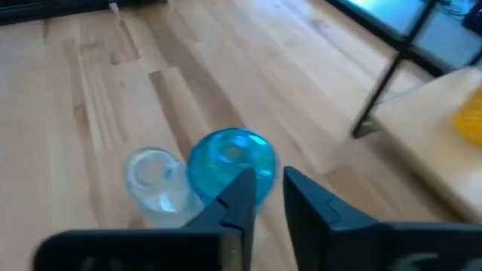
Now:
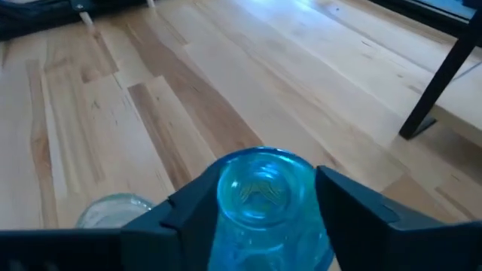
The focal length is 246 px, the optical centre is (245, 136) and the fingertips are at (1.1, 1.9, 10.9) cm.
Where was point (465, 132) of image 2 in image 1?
[392, 140]
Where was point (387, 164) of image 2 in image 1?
[336, 154]
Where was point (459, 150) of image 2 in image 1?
[390, 151]
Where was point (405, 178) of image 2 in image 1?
[346, 165]
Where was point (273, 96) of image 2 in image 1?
[262, 95]
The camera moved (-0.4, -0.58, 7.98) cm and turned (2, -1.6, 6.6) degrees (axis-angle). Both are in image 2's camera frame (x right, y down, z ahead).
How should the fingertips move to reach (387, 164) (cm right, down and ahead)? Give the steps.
Match in image 1: (336, 154)
Lens distortion: small
Corrected for the turn = (336, 154) rotated by (-2, 1.6, -6.6) degrees = (346, 152)
Disparity in x = 346 - 387 = -41 px
Pixels from centre = 346 - 245 = 101 px
Depth = (focal length · move right - pixels from centre · move ahead) / disparity = (246 · (-0.4) - 101 · 7.98) / (-41) = (-98.4 - 805.98) / (-41) = -904.38 / (-41) = 22.1 cm
Right of the camera = (x - centre x) · depth / focal length = (387 - 245) · 22.1 / 246 = 12.8 cm
Down from the camera = (y - centre y) · depth / focal length = (164 - 136) · 22.1 / 246 = 2.5 cm
Offset = (right, down, depth) - fingertips = (12.8, 2.5, 22.1) - (1.1, 1.9, 10.9) = (11.7, 0.6, 11.2) cm
Between the fingers? no
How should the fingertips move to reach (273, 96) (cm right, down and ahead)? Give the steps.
Match in image 1: (262, 95)
Lens distortion: small
Corrected for the turn = (262, 95) rotated by (-2, 1.6, -6.6) degrees = (264, 102)
Disparity in x = 264 - 273 = -9 px, too small to triangulate
Depth ≈ 27.0 cm
Right of the camera = (x - centre x) · depth / focal length = (273 - 245) · 27.0 / 246 = 3.1 cm
Down from the camera = (y - centre y) · depth / focal length = (96 - 136) · 27.0 / 246 = -4.4 cm
Offset = (right, down, depth) - fingertips = (3.1, -4.4, 27.0) - (1.1, 1.9, 10.9) = (2.0, -6.3, 16.1) cm
Between the fingers? no
